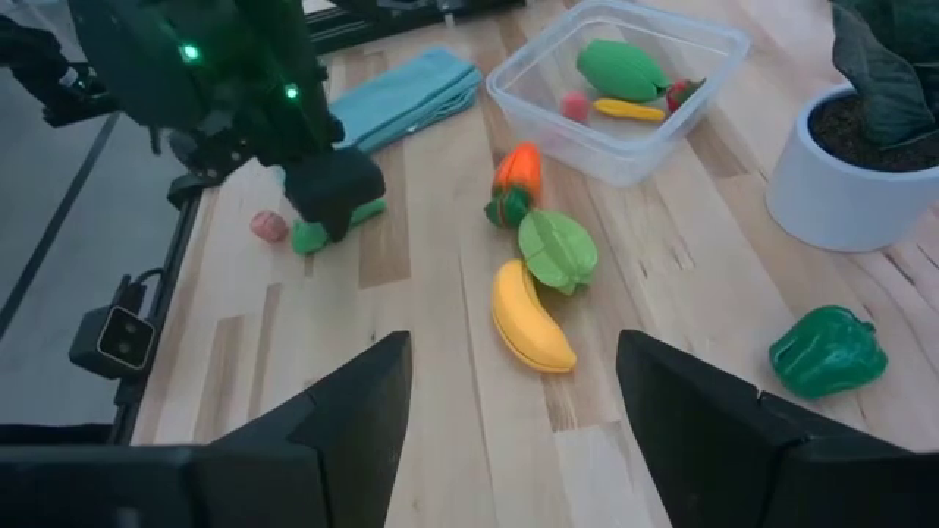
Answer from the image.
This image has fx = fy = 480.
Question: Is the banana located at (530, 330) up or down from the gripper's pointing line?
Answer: Down

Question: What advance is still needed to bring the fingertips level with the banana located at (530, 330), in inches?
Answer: Around 7.4 in

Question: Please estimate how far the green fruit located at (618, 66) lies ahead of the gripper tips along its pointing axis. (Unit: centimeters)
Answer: Around 38.2 cm

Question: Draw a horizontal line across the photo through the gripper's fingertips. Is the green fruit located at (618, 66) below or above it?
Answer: Above

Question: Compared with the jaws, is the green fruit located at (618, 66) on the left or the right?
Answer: Right

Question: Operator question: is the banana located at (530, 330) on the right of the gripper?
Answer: Yes

